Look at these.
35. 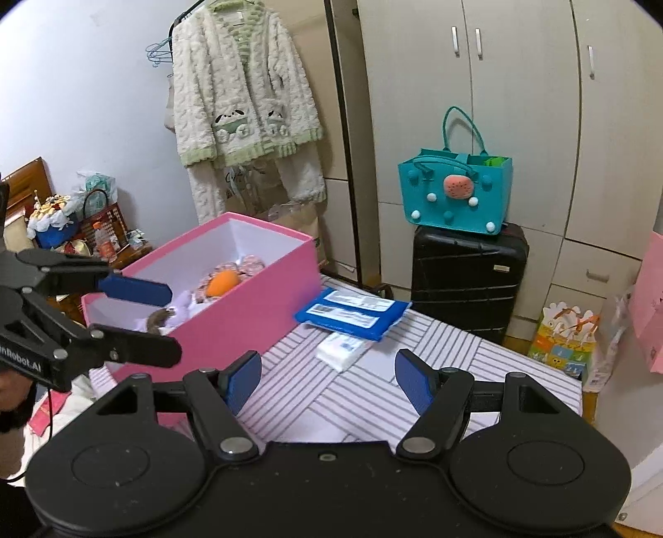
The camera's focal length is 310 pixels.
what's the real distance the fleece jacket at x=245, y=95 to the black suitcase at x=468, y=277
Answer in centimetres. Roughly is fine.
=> 92 cm
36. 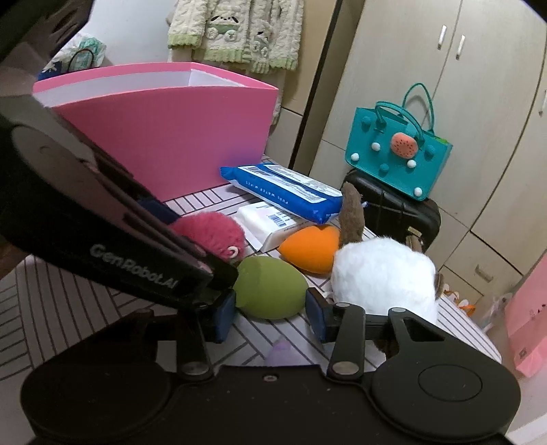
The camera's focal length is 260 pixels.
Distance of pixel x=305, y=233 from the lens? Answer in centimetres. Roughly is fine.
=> 19 cm
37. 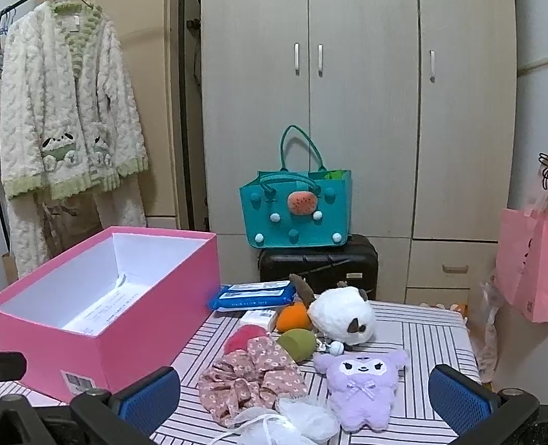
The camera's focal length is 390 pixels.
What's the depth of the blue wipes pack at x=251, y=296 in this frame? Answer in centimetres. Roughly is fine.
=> 51 cm
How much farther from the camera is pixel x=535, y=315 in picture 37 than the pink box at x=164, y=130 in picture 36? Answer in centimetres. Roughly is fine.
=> 58 cm
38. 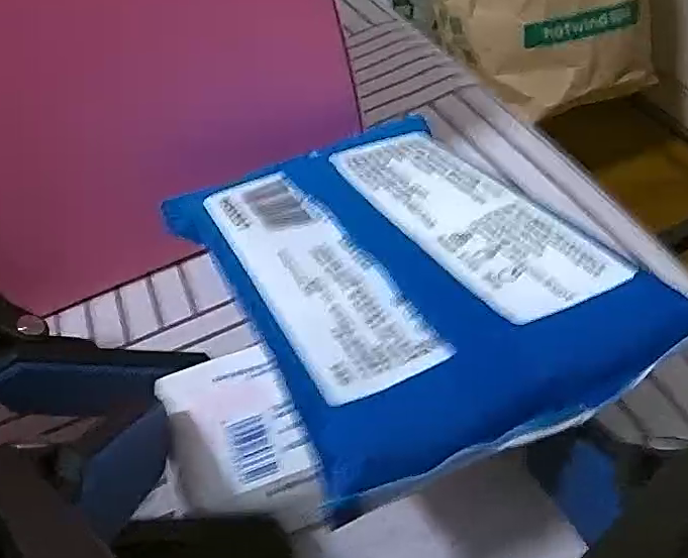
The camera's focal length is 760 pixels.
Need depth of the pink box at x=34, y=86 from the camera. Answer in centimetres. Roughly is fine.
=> 17 cm
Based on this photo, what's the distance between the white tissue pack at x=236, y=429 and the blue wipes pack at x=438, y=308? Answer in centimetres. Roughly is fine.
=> 5 cm
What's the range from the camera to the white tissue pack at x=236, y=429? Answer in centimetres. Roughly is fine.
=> 15 cm
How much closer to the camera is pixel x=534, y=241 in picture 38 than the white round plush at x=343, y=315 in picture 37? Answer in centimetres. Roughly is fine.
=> 28 cm
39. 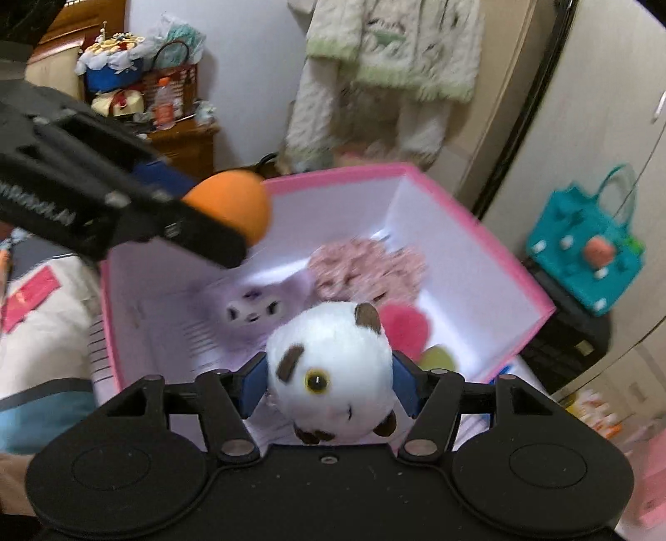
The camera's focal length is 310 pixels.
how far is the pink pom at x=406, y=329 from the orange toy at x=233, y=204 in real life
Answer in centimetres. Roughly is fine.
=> 18 cm
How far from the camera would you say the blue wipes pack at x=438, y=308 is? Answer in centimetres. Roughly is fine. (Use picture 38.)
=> 14 cm
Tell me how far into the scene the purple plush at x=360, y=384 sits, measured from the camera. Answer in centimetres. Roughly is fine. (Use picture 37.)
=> 34 cm
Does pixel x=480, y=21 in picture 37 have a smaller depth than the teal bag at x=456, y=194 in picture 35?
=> no
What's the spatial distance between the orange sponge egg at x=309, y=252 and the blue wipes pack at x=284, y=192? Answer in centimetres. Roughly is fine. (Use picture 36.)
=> 5 cm
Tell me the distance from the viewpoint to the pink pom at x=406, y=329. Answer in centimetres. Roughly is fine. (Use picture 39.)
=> 25 cm
